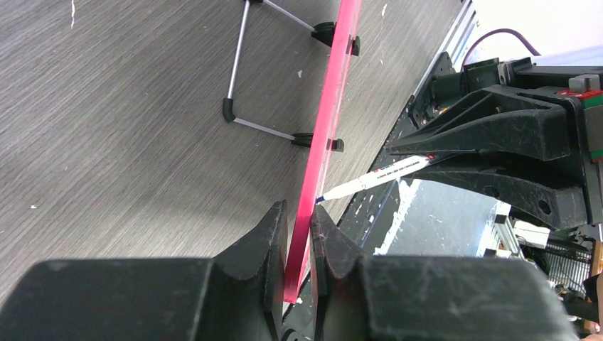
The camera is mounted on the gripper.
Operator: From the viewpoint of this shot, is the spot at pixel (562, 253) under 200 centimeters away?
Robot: Nope
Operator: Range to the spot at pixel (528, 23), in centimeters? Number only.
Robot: 71.3
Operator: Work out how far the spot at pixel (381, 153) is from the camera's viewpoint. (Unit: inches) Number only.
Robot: 20.3
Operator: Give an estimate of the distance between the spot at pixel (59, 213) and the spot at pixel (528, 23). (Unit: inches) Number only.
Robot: 37.3
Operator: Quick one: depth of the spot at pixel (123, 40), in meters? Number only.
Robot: 0.272
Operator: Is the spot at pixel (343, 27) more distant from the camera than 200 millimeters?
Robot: Nope
